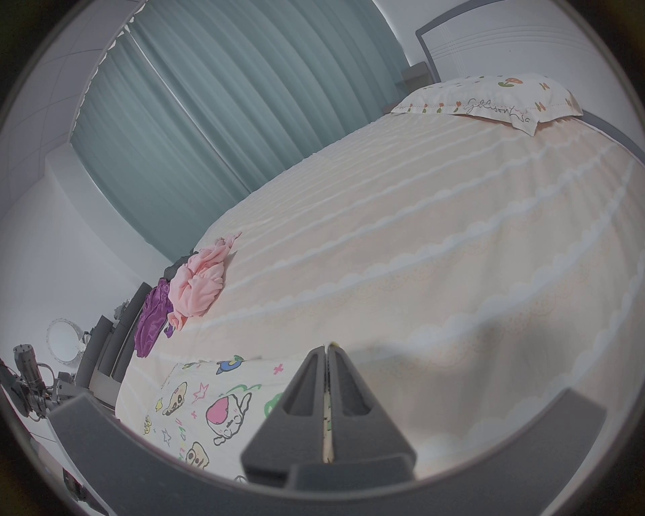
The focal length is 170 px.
Operator: The spot at pixel (293, 266) — depth? Use a full sentence.
Robot: The spot at pixel (293, 266) has a depth from the camera of 25.8 cm.
Operator: closer to camera: the spot at pixel (302, 158) or the spot at pixel (314, 121)? Use a full sentence.
Robot: Out of the spot at pixel (302, 158) and the spot at pixel (314, 121), closest to the camera is the spot at pixel (314, 121).
Operator: Are the camera and the spot at pixel (347, 156) more than 80 cm apart?
Robot: No.
Operator: Seen from the camera, which is farther off, the spot at pixel (246, 181) or the spot at pixel (307, 262)? Use a full sentence.
Robot: From the camera's viewpoint, the farther of the spot at pixel (246, 181) and the spot at pixel (307, 262) is the spot at pixel (246, 181).
